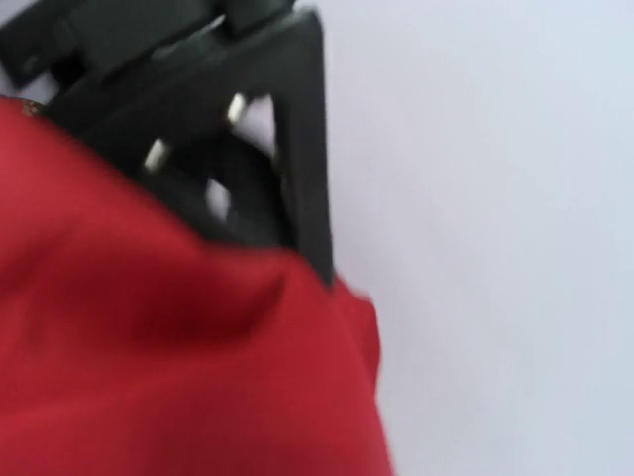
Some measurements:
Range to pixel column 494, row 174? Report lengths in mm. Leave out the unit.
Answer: 593
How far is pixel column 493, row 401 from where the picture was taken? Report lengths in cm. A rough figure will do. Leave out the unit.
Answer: 60
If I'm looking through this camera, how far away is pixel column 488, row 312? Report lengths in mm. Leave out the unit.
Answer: 600
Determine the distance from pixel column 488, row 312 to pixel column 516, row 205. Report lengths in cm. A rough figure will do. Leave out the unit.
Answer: 13
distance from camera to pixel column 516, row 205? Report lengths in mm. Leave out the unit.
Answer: 581
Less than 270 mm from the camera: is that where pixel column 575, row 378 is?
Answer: No
